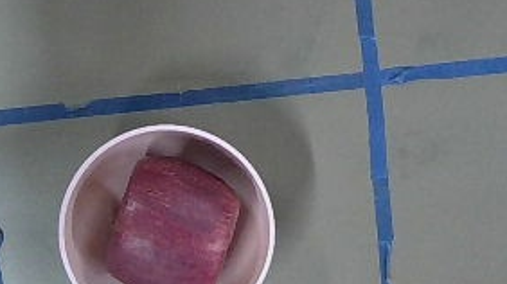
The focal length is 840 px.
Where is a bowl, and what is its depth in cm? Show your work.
Location: (97, 186)
Opposite edges: (60, 231), (274, 231)
Span in pixels = 274 - 60 = 214 px
Actual span: about 12.0 cm
Depth = focal length * actual span / span in pixels = 840 * 12.0 / 214 = 47.1 cm
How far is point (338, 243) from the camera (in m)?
0.52
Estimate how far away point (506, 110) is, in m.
0.51
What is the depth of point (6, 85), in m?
0.51
